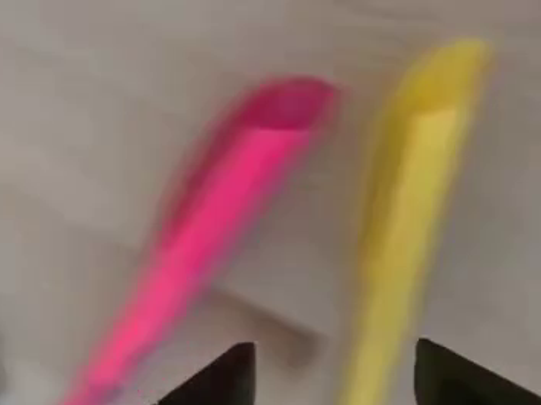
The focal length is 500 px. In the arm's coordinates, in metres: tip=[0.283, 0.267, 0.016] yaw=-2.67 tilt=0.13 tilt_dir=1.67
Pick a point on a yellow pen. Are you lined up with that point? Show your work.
Yellow pen: at (398, 242)
Going straight down, the gripper lands at: (332, 320)
Gap right in the picture ≈ 0.013 m
Gap up in the picture ≈ 0.023 m
Picture right, in the arm's axes = (cos(yaw), sin(yaw)) = (cos(-2.67), sin(-2.67)) = (-0.891, -0.454)
Picture up, in the arm's axes = (-sin(yaw), cos(yaw)) = (0.454, -0.891)
Move = gap right · picture right + gap up · picture up = 0.013 · (-0.891, -0.454) + 0.023 · (0.454, -0.891) = (-0.001, -0.026) m
Target = tip + move = (0.283, 0.267) + (-0.001, -0.026) = (0.282, 0.241) m
Length of the move = √((-0.001)² + (-0.026)²) = 0.026 m
Lined up (within 0.02 m)? 0.026 ≥ 0.02, so no
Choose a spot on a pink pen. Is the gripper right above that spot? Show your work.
Pink pen: at (196, 242)
Going straight down, the gripper lands at: (332, 320)
Gap right in the picture ≈ -0.031 m
Gap up in the picture ≈ 0.023 m
Picture right, in the arm's axes = (cos(yaw), sin(yaw)) = (cos(-2.67), sin(-2.67)) = (-0.891, -0.454)
Picture up, in the arm's axes = (-sin(yaw), cos(yaw)) = (0.454, -0.891)
Move = gap right · picture right + gap up · picture up = -0.031 · (-0.891, -0.454) + 0.023 · (0.454, -0.891) = (0.038, -0.006) m
Target = tip + move = (0.283, 0.267) + (0.038, -0.006) = (0.321, 0.261) m
Length of the move = √(0.038² + (-0.006)²) = 0.038 m
Lined up (within 0.02 m)? 0.038 ≥ 0.02, so no
